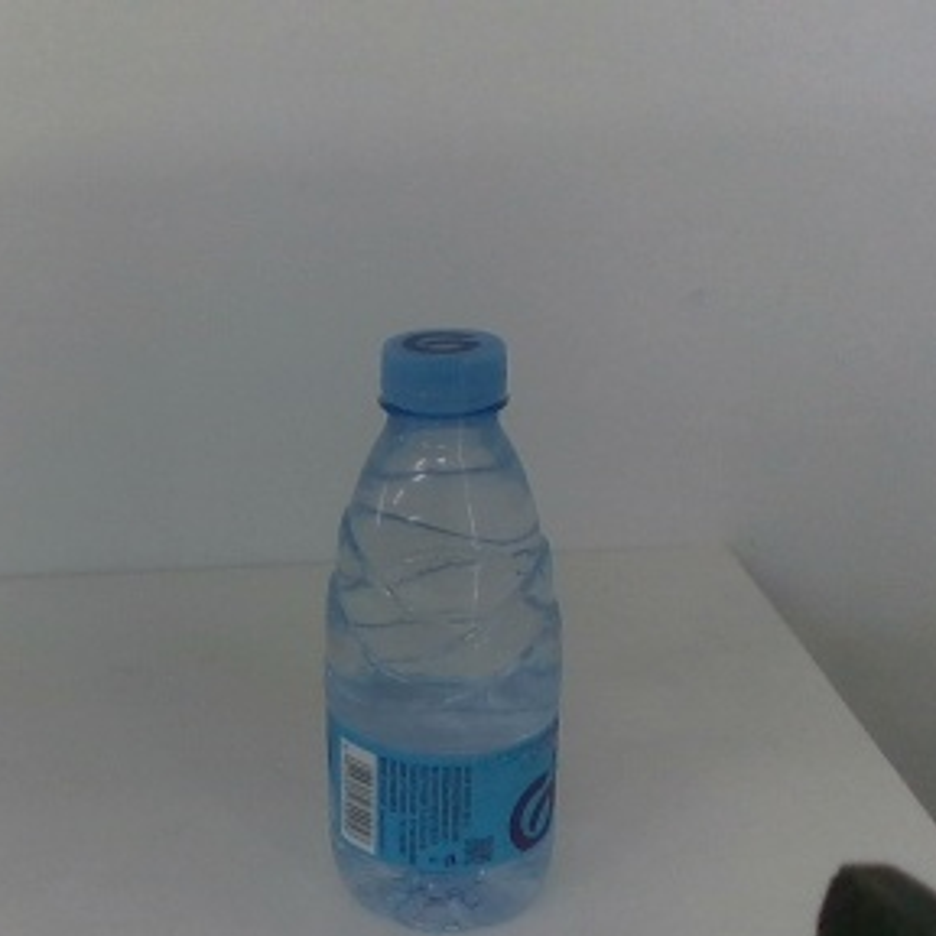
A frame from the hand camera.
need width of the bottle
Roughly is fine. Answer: Around 64 mm
